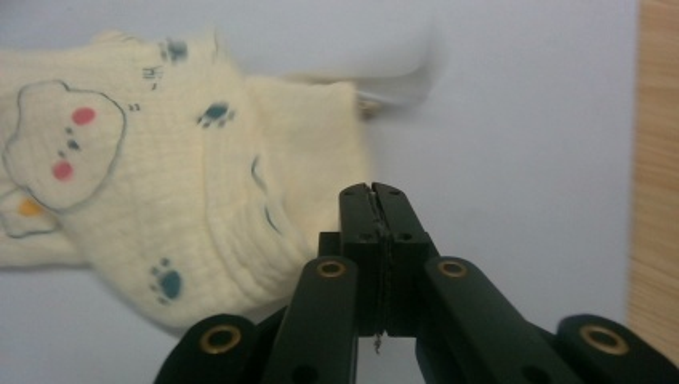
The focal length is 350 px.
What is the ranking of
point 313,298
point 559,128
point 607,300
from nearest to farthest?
point 313,298, point 607,300, point 559,128

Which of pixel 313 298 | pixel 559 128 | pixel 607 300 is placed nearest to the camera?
pixel 313 298

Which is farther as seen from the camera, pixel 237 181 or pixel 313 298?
pixel 237 181

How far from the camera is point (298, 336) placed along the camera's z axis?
0.054m

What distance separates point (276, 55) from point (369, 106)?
79 millimetres

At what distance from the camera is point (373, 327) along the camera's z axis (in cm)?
8.0

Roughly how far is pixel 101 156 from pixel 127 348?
0.290ft

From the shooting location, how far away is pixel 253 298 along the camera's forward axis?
133mm

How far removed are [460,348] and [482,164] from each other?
0.144m

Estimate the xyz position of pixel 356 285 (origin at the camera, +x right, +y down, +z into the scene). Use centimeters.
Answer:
(0.3, 1.8, 6.8)

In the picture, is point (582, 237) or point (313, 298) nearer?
point (313, 298)

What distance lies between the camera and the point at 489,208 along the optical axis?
168 mm

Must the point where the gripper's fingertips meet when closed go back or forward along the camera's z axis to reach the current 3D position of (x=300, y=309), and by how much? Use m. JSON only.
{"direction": "back", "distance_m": 0.052}

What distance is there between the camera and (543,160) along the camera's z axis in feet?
0.590

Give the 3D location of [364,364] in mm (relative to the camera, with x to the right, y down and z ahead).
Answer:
(10, 69, 138)

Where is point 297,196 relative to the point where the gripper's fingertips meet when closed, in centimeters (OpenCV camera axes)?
(-2.8, -0.4, 5.1)

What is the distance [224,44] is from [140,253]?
0.162 meters

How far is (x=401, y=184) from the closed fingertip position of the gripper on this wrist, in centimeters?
7.0

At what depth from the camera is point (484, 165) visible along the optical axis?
18.1cm

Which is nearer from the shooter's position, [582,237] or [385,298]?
[385,298]

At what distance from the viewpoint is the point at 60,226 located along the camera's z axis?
0.169m

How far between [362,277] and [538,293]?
0.352 feet

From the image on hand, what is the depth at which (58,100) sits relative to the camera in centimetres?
17.3

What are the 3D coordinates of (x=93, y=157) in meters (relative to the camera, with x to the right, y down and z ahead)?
(-0.117, -0.016, 0.164)

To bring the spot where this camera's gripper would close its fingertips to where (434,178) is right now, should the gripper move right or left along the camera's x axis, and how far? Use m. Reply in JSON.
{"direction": "right", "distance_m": 0.040}

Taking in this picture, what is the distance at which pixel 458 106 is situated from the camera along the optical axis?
0.662 ft

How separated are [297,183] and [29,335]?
13.4cm
